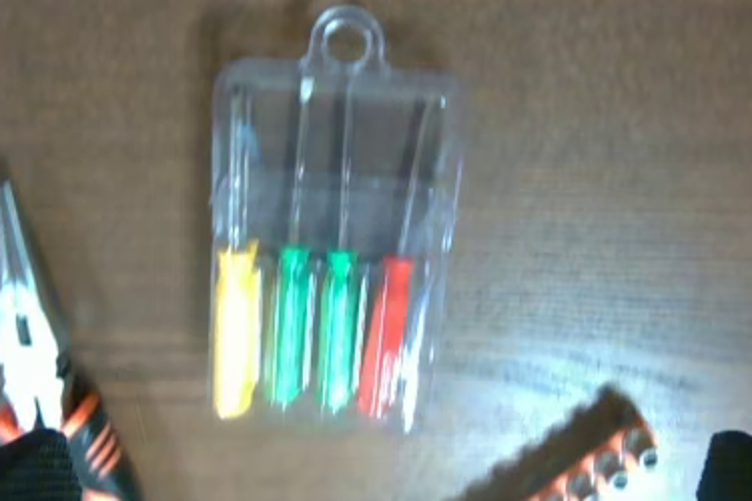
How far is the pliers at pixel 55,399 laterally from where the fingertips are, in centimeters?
Roughly 10.7 cm to the left for the pliers at pixel 55,399.
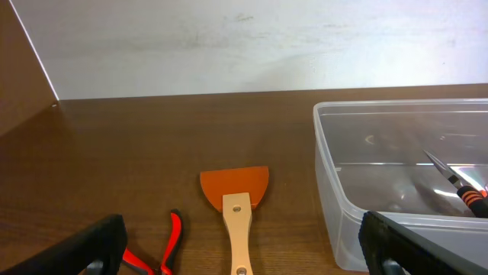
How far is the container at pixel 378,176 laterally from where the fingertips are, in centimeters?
Roughly 18.8 cm to the right for the container at pixel 378,176.
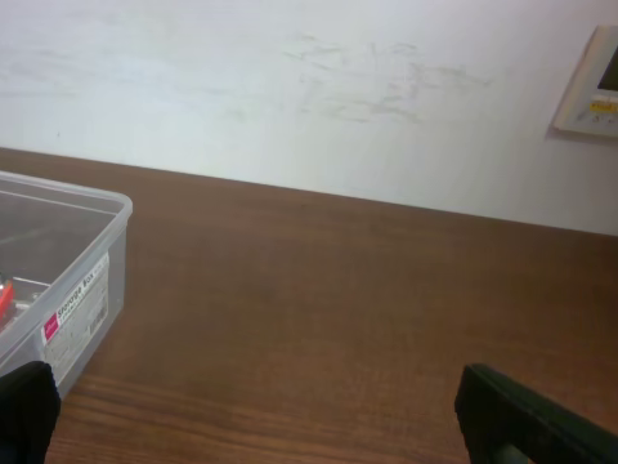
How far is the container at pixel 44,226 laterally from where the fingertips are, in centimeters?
Roughly 17.6 cm to the left for the container at pixel 44,226.
